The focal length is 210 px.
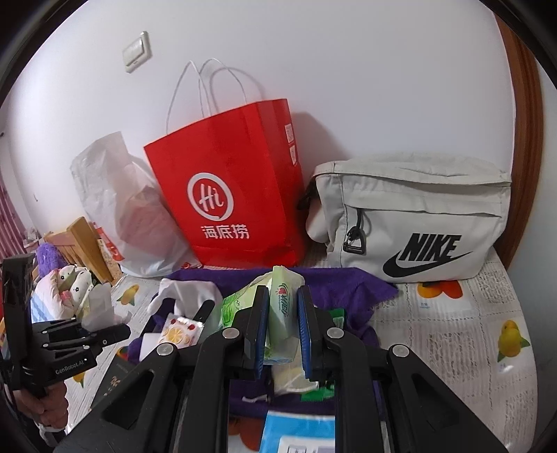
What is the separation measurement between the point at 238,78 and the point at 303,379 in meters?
0.454

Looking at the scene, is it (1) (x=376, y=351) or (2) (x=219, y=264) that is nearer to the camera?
(1) (x=376, y=351)

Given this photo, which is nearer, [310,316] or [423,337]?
[310,316]

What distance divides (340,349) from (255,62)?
1.340ft

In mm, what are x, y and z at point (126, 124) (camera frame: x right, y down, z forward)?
(-406, -293, 387)

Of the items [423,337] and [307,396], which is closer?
[307,396]

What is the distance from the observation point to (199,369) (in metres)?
0.053

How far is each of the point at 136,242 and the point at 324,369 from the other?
0.419 metres

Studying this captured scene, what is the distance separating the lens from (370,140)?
323 mm

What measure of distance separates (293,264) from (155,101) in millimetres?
461

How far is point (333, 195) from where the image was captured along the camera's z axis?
0.285m

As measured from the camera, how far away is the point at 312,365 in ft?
0.207

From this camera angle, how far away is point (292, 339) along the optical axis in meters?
0.107

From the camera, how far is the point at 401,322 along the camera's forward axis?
24.6 centimetres

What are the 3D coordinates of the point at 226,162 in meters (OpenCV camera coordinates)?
(-0.078, -0.102, 0.273)

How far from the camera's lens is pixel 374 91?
0.270 meters

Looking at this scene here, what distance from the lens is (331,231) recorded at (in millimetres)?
317
